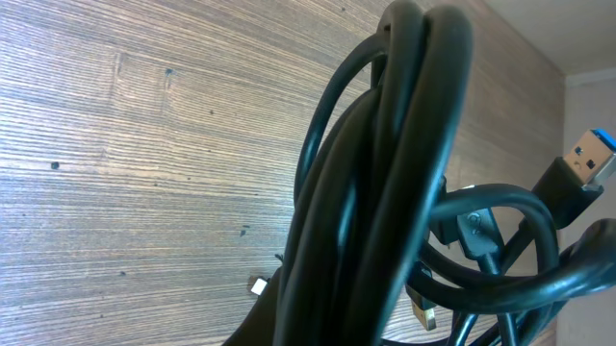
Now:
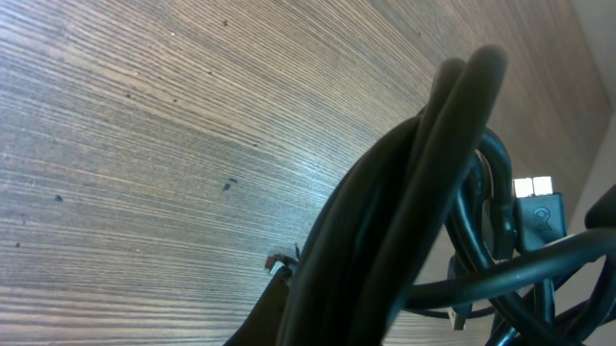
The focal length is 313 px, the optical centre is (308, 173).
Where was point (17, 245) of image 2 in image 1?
[101, 316]
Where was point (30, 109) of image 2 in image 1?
[92, 213]
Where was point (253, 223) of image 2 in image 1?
[271, 256]
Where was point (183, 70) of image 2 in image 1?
[189, 155]
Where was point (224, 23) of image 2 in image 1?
[211, 112]
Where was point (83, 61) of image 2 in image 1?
[120, 169]
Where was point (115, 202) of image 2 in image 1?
[163, 266]
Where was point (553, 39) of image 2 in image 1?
[482, 36]
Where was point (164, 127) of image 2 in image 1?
[185, 200]
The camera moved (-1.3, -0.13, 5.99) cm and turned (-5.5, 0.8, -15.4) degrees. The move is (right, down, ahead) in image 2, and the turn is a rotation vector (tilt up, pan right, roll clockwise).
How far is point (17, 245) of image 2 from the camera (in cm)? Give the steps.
In image 1: (101, 316)
Lens distortion: small
Corrected for the turn = (101, 316) rotated by (5.5, -0.8, 15.4) degrees = (75, 224)
Parallax in x = 75 - 17 = 58 px
Pixels from centre = 75 - 308 = -233 px
Depth = (focal length × move right - pixels from centre × move ahead) / parallax = (313 × (-1.3) - (-233) × 5.99) / 58 = (-406.9 - (-1395.67)) / 58 = 988.77 / 58 = 17.0 cm
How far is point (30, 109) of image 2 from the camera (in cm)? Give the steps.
In image 1: (92, 213)
Lens distortion: small
Corrected for the turn = (92, 213) rotated by (5.5, -0.8, 15.4) degrees = (86, 123)
Parallax in x = 86 - 30 = 56 px
Pixels from centre = 86 - 308 = -222 px
Depth = (focal length × move right - pixels from centre × move ahead) / parallax = (313 × (-1.3) - (-222) × 5.99) / 56 = (-406.9 - (-1329.78)) / 56 = 922.88 / 56 = 16.5 cm
